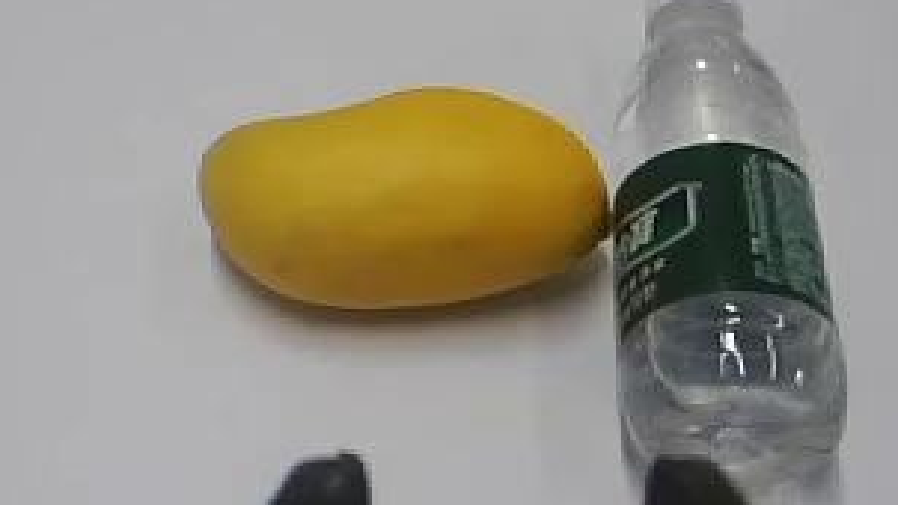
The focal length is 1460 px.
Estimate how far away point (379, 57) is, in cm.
51.4
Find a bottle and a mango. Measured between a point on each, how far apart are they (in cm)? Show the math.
Bottle: at (729, 366), depth ≈ 37.5 cm
Mango: at (432, 194), depth ≈ 40.7 cm
Gap across the image ≈ 8.9 cm
Depth gap = 40.7 − 37.5 = 3.2 cm
Distance = √(gap across the image² + depth gap²) = √(8.9² + 3.2²) = 9.5 cm
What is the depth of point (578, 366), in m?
0.431
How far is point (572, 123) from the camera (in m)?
0.497
